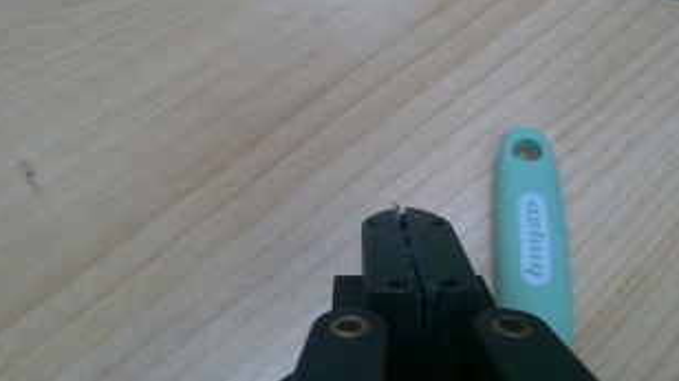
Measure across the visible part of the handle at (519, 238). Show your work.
True size ≈ 1.8 cm
Endpoints: (492, 241), (564, 234)
Size in the image = √((564 − 492)² + (241 − 234)²) = 72 px
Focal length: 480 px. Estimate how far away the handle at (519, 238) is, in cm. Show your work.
Distance from the camera = focal length × true size ÷ size in the image = 480 × 1.8 ÷ 72 = 12.0 cm
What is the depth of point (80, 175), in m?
0.151
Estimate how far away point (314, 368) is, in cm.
6.4
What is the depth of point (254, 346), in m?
0.124
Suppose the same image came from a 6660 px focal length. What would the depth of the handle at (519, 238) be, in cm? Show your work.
Distance from the camera = focal length × true size ÷ size in the image = 6660 × 1.8 ÷ 72 = 166.5 cm
